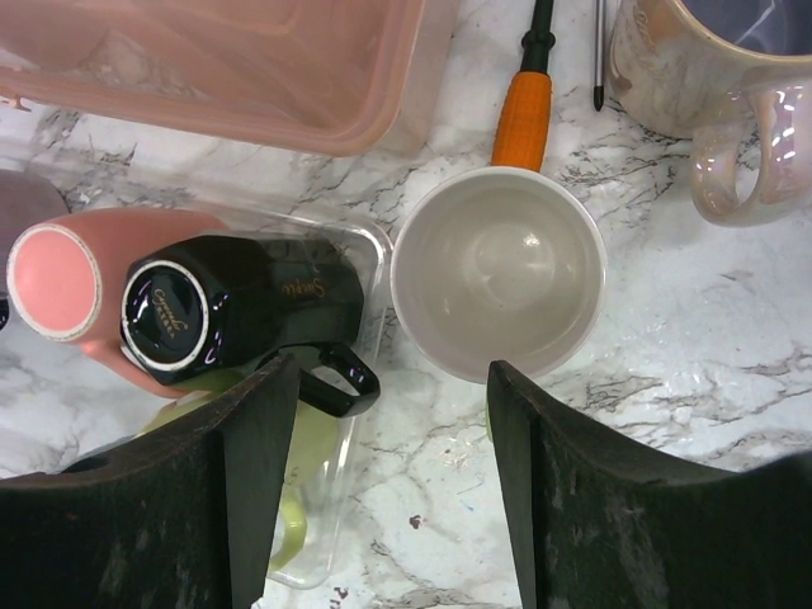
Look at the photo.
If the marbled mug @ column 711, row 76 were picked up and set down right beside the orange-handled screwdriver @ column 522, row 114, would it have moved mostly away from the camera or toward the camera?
away from the camera
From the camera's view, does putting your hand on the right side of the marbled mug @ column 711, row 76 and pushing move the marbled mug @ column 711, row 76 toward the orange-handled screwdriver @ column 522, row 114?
yes
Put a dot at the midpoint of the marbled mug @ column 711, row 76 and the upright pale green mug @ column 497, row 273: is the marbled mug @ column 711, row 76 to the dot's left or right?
right
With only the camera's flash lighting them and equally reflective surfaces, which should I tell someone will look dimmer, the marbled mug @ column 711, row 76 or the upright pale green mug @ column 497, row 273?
the upright pale green mug
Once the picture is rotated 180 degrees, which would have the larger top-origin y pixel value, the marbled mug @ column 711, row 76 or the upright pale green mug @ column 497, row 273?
the marbled mug
